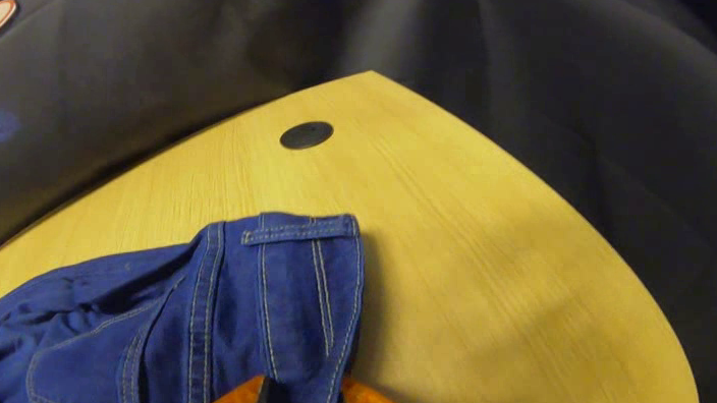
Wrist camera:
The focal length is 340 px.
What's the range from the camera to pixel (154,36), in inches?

12.3 in

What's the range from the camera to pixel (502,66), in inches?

21.1 in

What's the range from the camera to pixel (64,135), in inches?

12.4 in

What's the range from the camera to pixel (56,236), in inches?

12.1 in

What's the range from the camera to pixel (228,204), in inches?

10.8 in

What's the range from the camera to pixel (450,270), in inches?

7.3 in

